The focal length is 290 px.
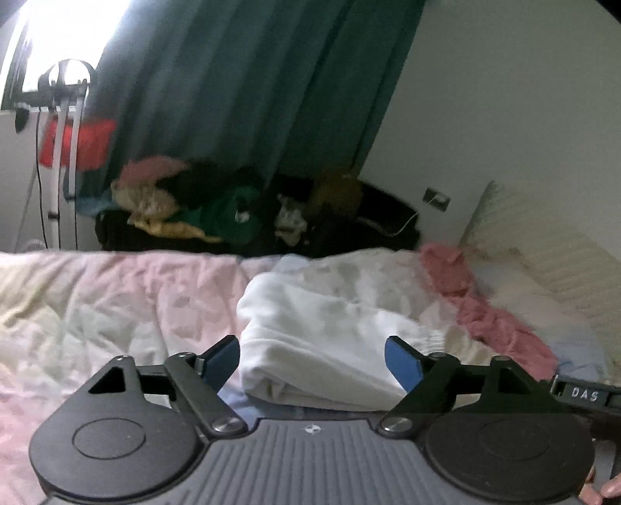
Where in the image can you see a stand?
(58, 155)

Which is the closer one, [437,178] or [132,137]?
[132,137]

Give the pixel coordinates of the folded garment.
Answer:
(330,334)

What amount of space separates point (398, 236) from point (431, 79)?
1080 millimetres

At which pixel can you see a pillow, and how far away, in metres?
[533, 299], 0.948 metres

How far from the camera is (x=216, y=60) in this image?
110.2 cm

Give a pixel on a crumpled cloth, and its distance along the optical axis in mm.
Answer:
(489,311), 916 mm

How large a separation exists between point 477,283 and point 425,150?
3.102 feet

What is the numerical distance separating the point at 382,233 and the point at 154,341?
48.64 inches

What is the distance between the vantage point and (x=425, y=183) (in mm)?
1597

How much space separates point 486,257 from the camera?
1.300 metres

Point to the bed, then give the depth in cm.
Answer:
(117, 303), 40.4 cm

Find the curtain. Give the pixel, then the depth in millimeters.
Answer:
(240, 97), 1283 millimeters

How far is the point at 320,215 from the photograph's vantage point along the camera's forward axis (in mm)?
1490

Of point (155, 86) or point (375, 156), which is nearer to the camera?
point (155, 86)

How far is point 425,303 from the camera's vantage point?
80.7cm

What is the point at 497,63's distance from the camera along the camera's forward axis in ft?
3.718

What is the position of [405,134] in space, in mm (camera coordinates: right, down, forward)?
(559, -860, 1658)

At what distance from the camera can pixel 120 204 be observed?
101.0 centimetres

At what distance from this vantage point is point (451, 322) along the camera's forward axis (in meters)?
0.784

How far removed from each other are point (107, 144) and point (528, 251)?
1.905 meters

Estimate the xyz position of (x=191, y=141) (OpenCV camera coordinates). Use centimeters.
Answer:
(-65.3, -65.1, 128.3)

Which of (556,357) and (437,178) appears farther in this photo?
(437,178)
